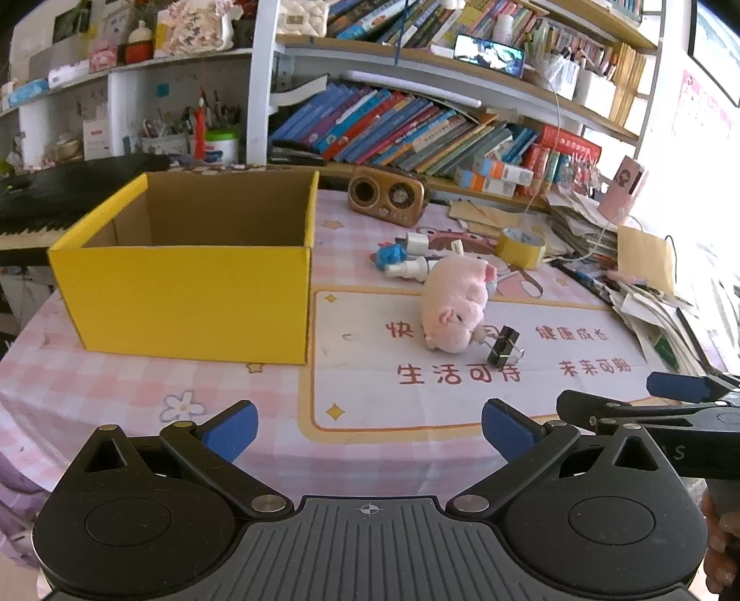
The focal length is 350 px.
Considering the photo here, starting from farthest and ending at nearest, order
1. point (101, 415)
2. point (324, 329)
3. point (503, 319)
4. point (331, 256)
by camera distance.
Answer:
point (331, 256), point (503, 319), point (324, 329), point (101, 415)

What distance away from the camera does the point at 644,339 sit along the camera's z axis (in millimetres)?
412

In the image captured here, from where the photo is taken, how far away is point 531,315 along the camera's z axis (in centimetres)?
43.0

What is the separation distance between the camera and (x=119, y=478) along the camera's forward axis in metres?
0.057

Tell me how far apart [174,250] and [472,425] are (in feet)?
0.903

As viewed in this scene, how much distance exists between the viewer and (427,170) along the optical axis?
29.95 inches

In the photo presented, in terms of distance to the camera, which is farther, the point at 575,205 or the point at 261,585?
the point at 575,205

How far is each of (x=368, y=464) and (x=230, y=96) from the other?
0.967m

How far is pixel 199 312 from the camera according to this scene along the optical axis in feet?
0.822

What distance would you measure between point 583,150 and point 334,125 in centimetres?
66.7

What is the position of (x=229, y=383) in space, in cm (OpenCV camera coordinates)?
(-12.1, 5.5, 27.4)

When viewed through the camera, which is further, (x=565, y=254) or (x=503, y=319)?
(x=565, y=254)

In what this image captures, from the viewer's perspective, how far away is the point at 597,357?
14.92 inches

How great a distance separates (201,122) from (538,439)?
77.8 cm

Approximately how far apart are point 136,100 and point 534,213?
3.603 ft

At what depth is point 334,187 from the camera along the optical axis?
0.747 m

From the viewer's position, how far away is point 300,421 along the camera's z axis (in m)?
0.259

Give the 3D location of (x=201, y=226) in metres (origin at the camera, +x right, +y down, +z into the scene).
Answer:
(-0.227, -0.123, 0.411)

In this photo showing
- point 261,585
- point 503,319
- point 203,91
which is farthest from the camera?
point 203,91

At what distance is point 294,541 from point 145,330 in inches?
10.91

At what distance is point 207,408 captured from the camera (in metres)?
0.250

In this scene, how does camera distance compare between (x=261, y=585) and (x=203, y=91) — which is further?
(x=203, y=91)

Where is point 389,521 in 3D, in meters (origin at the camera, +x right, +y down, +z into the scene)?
(0.003, 0.037, 0.055)
